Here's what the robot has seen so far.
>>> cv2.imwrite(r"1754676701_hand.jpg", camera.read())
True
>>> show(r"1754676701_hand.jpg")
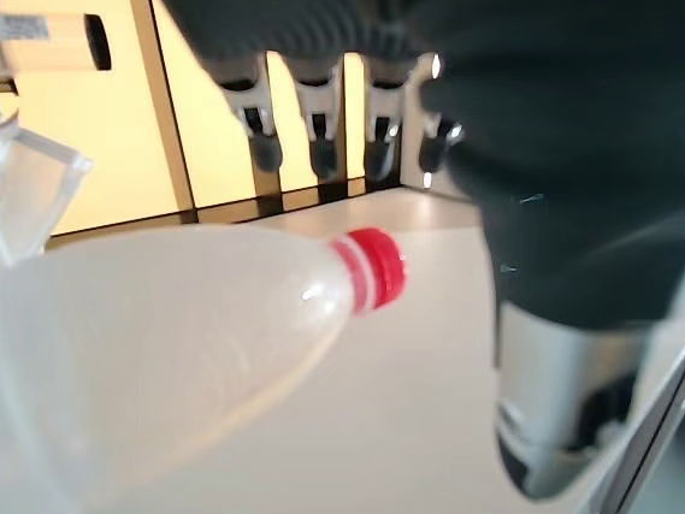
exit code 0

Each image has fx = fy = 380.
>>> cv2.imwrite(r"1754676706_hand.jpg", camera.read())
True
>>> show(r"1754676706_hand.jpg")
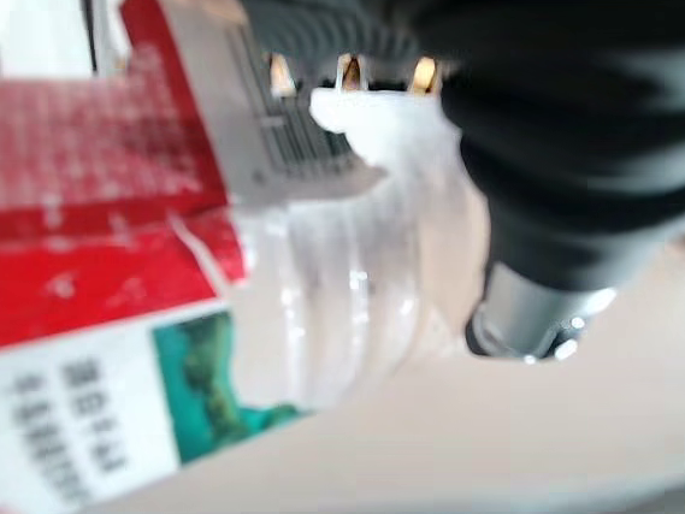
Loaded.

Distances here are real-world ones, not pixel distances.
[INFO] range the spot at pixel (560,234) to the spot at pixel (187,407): 72mm.
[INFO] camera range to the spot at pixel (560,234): 61mm.
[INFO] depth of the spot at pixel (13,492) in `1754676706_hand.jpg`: 61mm.
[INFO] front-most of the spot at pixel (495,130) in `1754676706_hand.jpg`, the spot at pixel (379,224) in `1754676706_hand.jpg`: The spot at pixel (495,130) in `1754676706_hand.jpg`.
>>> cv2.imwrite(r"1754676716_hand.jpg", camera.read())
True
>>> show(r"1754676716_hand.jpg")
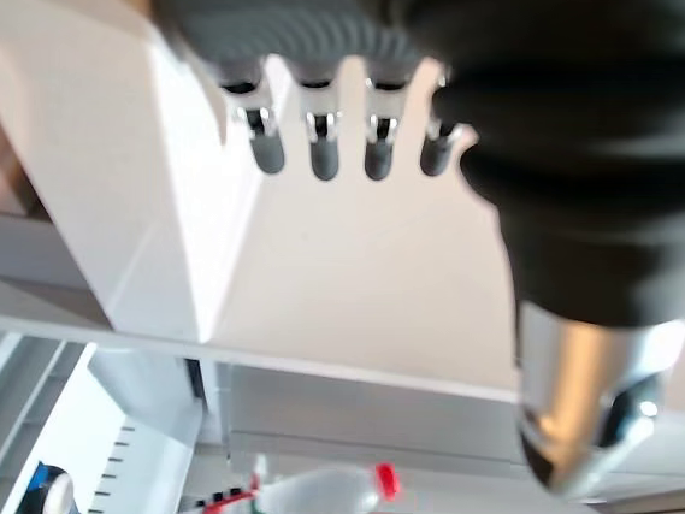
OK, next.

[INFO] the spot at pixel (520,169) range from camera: 63mm.
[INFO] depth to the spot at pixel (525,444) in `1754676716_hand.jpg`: 99mm.
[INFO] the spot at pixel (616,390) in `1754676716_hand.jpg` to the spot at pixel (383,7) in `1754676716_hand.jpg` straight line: 87mm.
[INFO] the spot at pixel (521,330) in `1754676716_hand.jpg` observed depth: 82mm.
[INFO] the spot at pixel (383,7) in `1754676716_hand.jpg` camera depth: 67mm.
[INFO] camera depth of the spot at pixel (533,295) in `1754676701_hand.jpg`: 72mm.
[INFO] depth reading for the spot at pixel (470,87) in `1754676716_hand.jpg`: 63mm.
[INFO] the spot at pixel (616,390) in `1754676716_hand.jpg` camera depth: 74mm.
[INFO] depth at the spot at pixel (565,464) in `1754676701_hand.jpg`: 85mm.
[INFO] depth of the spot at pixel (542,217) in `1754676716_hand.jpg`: 61mm.
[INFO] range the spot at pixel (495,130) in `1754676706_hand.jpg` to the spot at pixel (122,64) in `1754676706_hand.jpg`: 71mm.
